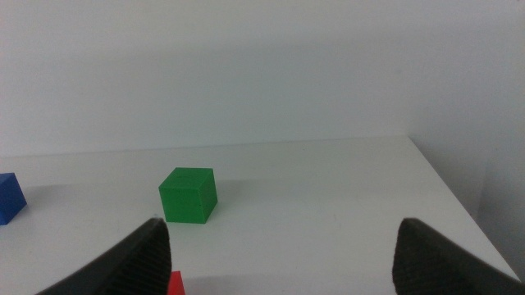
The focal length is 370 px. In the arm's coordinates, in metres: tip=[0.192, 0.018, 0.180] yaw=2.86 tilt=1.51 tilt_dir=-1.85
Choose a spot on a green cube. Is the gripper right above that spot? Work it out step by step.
Green cube: at (189, 195)
Spot straight below the gripper: below the image
Offset right in the image ≈ -0.101 m
Offset up in the image ≈ 0.287 m
Image right, in the arm's axes = (cos(yaw), sin(yaw)) = (cos(2.86), sin(2.86)) = (-0.961, 0.278)
Image up, in the arm's axes = (-sin(yaw), cos(yaw)) = (-0.278, -0.961)
Move = offset right × image right + offset up × image up = -0.101 × (-0.961, 0.278) + 0.287 × (-0.278, -0.961) = (0.017, -0.304) m
Target = tip + move = (0.192, 0.018) + (0.017, -0.304) = (0.209, -0.286) m
Length of the move = √(0.017² + (-0.304)²) = 0.304 m
Lined up (within 0.02 m)? 0.304 ≥ 0.02, so no
